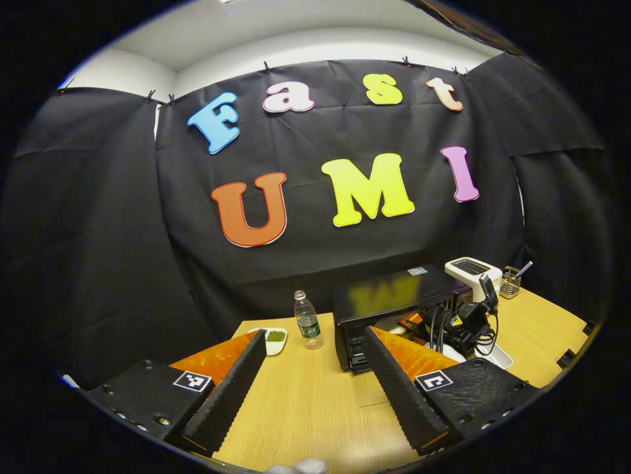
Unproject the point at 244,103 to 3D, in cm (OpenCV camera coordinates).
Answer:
(-30.6, -65.9, 69.5)

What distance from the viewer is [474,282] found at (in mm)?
420

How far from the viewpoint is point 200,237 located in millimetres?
714

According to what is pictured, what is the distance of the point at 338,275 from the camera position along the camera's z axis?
73.2cm

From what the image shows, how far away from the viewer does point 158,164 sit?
64.6cm

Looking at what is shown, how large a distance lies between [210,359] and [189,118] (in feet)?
3.482

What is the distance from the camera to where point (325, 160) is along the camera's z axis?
2.432 feet

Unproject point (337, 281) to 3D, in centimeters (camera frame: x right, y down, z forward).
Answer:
(7.9, 18.1, 73.6)

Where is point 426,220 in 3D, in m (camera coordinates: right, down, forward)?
(0.426, -0.072, 0.726)

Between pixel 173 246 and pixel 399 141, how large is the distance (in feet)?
3.409

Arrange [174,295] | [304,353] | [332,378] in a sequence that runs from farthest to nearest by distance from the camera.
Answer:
[174,295]
[304,353]
[332,378]

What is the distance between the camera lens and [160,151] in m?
0.647

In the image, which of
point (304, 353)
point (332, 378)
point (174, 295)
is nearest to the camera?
point (332, 378)

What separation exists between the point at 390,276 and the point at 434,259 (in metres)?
0.344

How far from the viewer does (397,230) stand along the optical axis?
2.398 feet

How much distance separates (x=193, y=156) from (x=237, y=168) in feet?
0.739

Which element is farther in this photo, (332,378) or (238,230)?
(238,230)

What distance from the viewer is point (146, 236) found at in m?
0.584

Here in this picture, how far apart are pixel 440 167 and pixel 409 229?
1.101ft

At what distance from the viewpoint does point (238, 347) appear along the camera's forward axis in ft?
0.357

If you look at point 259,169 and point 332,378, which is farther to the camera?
point 259,169

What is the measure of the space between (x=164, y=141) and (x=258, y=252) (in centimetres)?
72.0
